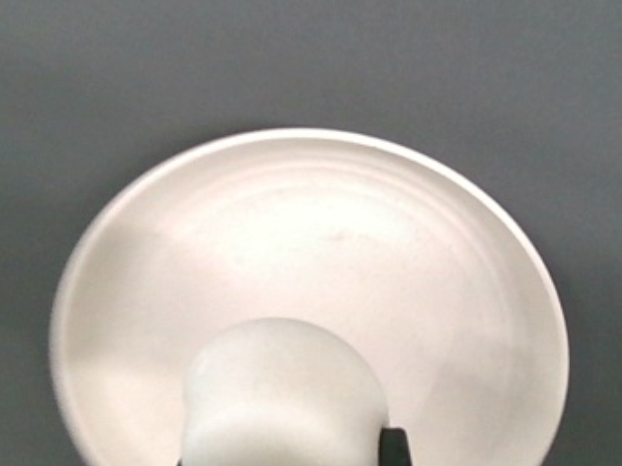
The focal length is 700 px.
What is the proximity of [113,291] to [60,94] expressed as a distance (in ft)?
0.26

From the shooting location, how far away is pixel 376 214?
275 millimetres

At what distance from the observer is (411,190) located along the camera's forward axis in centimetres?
26.7

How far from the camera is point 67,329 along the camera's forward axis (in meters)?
0.28

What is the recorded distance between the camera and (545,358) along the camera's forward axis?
27.2 centimetres

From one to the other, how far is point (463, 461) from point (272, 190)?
0.471 feet

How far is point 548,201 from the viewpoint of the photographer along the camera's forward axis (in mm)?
275

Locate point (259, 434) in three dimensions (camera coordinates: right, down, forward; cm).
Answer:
(-1.0, 3.8, 13.4)

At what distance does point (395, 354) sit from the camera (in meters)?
0.29

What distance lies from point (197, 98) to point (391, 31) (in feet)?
0.26

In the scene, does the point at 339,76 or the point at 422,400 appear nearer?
the point at 339,76

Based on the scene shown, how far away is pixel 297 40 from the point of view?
263mm

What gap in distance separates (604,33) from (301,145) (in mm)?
119

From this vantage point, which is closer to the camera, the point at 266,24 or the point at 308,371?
the point at 308,371

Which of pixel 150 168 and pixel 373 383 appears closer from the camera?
pixel 373 383

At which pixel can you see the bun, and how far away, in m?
[281,425], 0.134 m

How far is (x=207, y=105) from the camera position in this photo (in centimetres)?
27.4

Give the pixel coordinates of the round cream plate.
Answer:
(467, 300)

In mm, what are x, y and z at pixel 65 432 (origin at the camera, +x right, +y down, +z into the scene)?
(-114, 93, 330)
